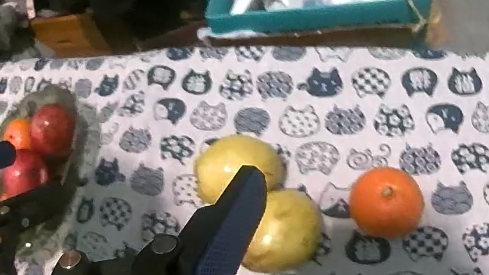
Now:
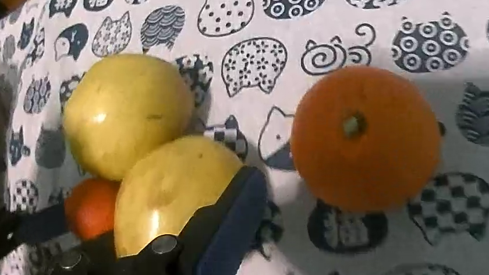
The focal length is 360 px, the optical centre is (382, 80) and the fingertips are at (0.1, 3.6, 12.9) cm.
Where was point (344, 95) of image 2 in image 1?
[382, 178]
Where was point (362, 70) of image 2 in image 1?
[387, 168]
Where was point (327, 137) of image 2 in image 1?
[373, 197]
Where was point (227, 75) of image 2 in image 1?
[300, 160]
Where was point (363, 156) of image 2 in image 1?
[393, 209]
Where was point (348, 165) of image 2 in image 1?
[384, 213]
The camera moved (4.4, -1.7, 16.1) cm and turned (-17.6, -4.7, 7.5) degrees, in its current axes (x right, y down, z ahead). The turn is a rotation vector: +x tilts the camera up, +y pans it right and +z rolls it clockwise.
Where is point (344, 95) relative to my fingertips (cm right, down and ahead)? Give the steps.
Match in image 1: (382, 178)
Lens distortion: small
With the camera's turn undone = (382, 178) rotated by (17.6, 4.7, -7.5) degrees = (417, 63)
Disparity in x = 417 - 344 = 73 px
Pixels from centre = 417 - 382 = 35 px
Depth = (focal length * move right - pixels from centre * move ahead) / disparity = (360 * 4.4 - 35 * 16.1) / 73 = (1584 - 563.5) / 73 = 1020.5 / 73 = 14.0 cm
Right of the camera = (x - centre x) * depth / focal length = (344 - 382) * 14.0 / 360 = -1.5 cm
Down from the camera = (y - centre y) * depth / focal length = (95 - 80) * 14.0 / 360 = 0.6 cm
Offset = (right, down, depth) - fingertips = (-1.5, 0.6, 14.0) - (0.1, 3.6, 12.9) = (-1.6, -3.0, 1.1) cm
Would the fingertips close on that exact spot? no
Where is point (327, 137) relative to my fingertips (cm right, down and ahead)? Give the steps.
Match in image 1: (373, 197)
Lens distortion: small
With the camera's turn undone = (373, 197) rotated by (17.6, 4.7, -7.5) degrees = (410, 81)
Disparity in x = 410 - 327 = 83 px
Pixels from centre = 410 - 382 = 28 px
Depth = (focal length * move right - pixels from centre * move ahead) / disparity = (360 * 4.4 - 28 * 16.1) / 83 = (1584 - 450.8) / 83 = 1133.2 / 83 = 13.7 cm
Right of the camera = (x - centre x) * depth / focal length = (327 - 382) * 13.7 / 360 = -2.1 cm
Down from the camera = (y - centre y) * depth / focal length = (137 - 80) * 13.7 / 360 = 2.2 cm
Offset = (right, down, depth) - fingertips = (-2.1, 2.2, 13.7) - (0.1, 3.6, 12.9) = (-2.2, -1.4, 0.8) cm
Would the fingertips close on that exact spot? maybe
